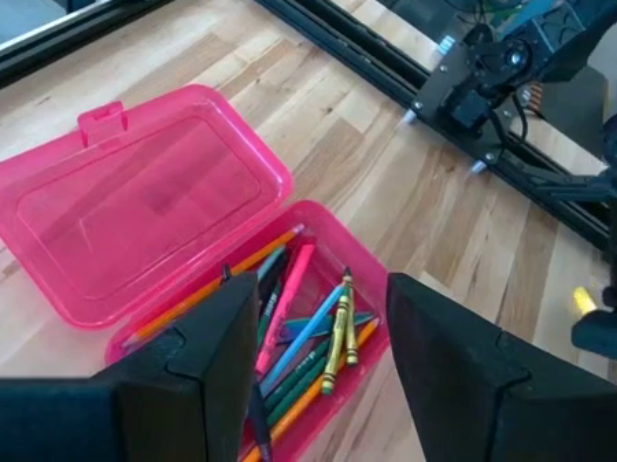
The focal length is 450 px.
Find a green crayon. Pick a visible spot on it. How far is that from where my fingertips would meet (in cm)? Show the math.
Where the fingertips would meet: at (329, 296), depth ≈ 11.0 cm
Green crayon: at (317, 354), depth ≈ 35.3 cm
Forward = object depth - fingertip depth = 35.3 - 11.0 = 24.3 cm
Right of the fingertips ≈ 1.3 cm
Down from the fingertips ≈ 8.9 cm
Distance = sqrt(forward^2 + right^2 + down^2) = sqrt(24.3^2 + 1.3^2 + 8.9^2) = 25.9 cm
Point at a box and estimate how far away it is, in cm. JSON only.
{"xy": [140, 202], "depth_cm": 37.9}
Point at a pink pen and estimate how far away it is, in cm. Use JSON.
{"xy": [305, 254], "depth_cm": 39.6}
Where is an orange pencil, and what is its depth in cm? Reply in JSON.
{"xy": [314, 392], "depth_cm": 33.0}
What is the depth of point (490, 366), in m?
0.06
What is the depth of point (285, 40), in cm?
56.2
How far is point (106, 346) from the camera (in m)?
0.31
